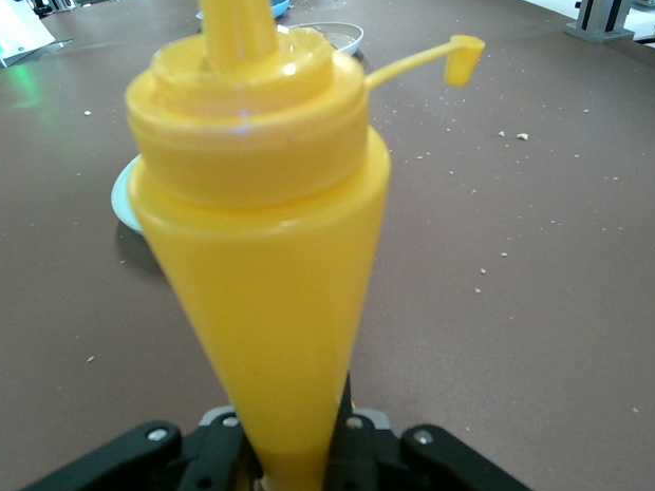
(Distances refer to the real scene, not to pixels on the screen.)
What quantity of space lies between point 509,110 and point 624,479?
1.070 feet

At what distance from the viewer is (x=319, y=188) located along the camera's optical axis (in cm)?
6.2

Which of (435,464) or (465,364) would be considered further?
(465,364)

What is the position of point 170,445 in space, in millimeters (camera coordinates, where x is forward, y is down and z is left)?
(108, 53, 41)

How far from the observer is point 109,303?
10.14 inches

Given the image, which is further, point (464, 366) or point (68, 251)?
point (68, 251)

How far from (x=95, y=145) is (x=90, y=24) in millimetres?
884

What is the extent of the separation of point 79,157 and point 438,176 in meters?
0.374

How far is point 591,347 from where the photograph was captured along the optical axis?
18.8cm

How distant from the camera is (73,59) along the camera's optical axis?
0.801 meters

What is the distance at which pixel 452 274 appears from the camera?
0.236 meters

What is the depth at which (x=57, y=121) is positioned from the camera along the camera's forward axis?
0.535m

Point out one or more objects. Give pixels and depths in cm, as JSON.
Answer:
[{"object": "yellow squeeze bottle", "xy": [256, 253], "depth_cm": 6.1}]

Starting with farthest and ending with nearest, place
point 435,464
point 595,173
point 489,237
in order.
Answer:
point 595,173
point 489,237
point 435,464

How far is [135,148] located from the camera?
0.436 metres

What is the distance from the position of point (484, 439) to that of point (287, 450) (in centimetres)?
9.8

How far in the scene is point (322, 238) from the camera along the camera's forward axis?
0.210 ft

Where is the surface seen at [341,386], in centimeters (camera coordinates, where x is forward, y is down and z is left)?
(10.3, 3.6, -0.4)
